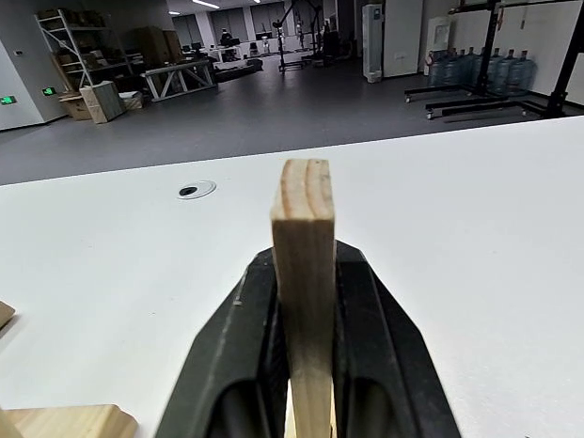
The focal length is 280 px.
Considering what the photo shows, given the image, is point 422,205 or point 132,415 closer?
point 132,415

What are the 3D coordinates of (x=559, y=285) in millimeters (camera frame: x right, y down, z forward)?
(203, 50, 207)

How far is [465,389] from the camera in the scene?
157 millimetres

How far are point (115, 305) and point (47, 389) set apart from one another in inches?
2.97

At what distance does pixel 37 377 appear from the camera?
0.209 m

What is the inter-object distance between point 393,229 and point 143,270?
0.262 meters

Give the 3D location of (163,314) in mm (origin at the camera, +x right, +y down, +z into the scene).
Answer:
(-109, 81, 242)

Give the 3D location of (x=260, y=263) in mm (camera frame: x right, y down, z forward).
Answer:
(-9, 12, 77)

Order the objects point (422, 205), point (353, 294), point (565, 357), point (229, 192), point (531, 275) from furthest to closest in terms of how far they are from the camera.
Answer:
point (229, 192), point (422, 205), point (531, 275), point (565, 357), point (353, 294)

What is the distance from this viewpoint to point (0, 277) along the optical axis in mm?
325

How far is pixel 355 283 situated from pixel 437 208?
29.0 centimetres

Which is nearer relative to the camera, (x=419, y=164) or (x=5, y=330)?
(x=5, y=330)

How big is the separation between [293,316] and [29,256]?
1.416 feet

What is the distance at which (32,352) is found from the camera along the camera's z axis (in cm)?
22.8

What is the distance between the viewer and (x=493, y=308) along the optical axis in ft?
0.653

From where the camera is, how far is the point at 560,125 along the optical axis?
0.462 meters

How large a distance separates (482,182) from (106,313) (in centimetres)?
42.7

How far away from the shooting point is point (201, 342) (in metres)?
0.058

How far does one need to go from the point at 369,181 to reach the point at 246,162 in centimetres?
23.0

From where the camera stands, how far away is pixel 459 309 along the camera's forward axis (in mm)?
203

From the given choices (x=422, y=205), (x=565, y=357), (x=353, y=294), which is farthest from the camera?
(x=422, y=205)

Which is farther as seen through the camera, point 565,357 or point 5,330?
point 5,330

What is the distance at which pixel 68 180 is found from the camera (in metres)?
0.565
